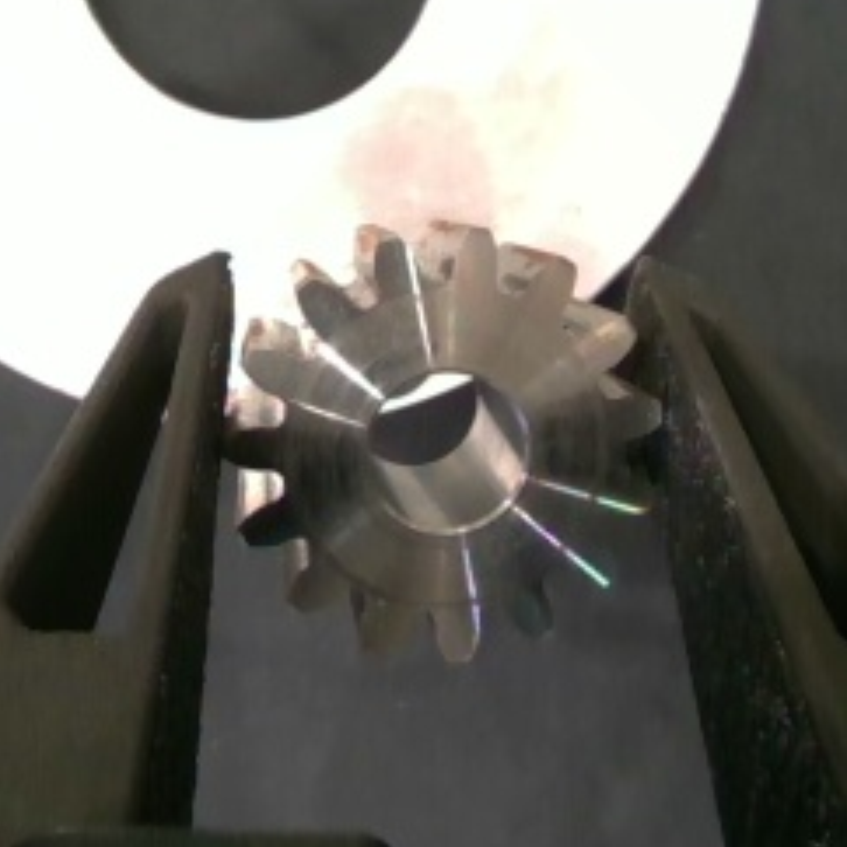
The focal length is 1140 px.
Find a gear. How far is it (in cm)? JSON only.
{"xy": [428, 523], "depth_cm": 10.7}
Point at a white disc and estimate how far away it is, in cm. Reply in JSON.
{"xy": [33, 187], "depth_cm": 15.4}
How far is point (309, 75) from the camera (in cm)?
15.9
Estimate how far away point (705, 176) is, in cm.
16.6
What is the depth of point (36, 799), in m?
0.066
